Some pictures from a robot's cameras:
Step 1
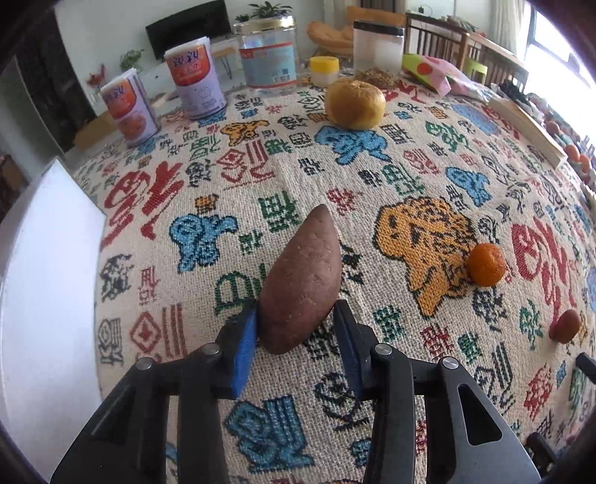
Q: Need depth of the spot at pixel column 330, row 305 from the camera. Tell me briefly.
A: About 111 mm.
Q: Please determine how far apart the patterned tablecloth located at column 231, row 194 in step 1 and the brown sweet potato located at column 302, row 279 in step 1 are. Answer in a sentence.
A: It comes to 115 mm.
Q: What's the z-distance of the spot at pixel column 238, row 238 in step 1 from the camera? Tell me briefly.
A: 163 mm or so.
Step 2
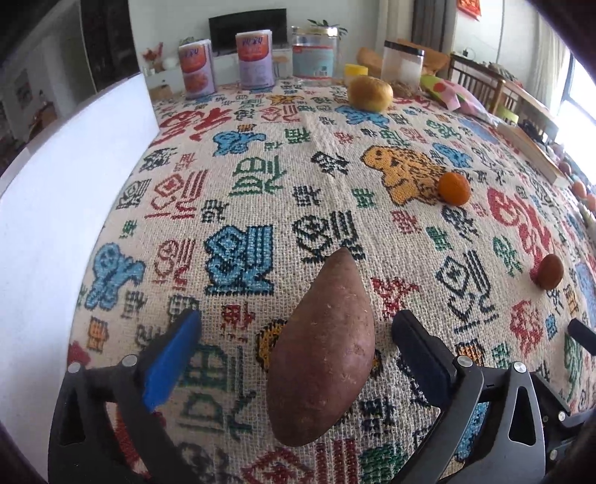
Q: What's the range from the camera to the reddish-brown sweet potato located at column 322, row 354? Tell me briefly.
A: 69 mm or so.
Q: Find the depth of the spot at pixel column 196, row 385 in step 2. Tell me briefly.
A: Maybe 89 mm.
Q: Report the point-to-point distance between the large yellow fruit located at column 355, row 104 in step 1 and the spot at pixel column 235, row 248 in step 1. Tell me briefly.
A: About 172 mm apart.
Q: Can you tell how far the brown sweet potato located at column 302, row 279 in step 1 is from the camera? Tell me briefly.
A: Close to 106 mm.
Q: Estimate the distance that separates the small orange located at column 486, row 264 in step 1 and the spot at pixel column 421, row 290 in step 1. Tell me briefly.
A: 51 mm or so.
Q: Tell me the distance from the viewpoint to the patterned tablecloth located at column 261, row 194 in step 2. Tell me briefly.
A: About 166 mm.
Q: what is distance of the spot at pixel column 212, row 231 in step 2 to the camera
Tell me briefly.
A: Estimated at 145 mm.
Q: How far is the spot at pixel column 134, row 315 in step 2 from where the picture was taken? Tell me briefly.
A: Roughly 109 mm.
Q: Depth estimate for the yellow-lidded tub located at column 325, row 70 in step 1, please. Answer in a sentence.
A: It's roughly 267 mm from the lens.
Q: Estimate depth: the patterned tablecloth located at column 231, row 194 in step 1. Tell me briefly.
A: Estimated at 186 mm.
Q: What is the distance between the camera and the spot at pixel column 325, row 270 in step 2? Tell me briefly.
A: Estimated at 98 mm.
